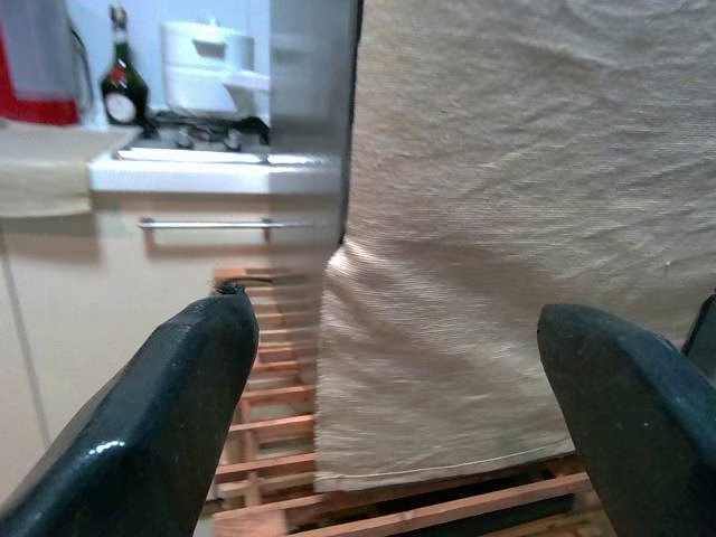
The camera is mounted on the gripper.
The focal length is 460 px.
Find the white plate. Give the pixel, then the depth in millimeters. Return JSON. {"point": null, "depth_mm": null}
Distance of the surface at (x=682, y=319) from the lens? I need it in millimeters. Return JSON. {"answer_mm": 399}
Relative to the camera, is the surface at (x=263, y=377) farther off than the white pot? Return JSON. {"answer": false}
the dark bottle further than 420 millimetres from cam
Return JSON. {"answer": true}
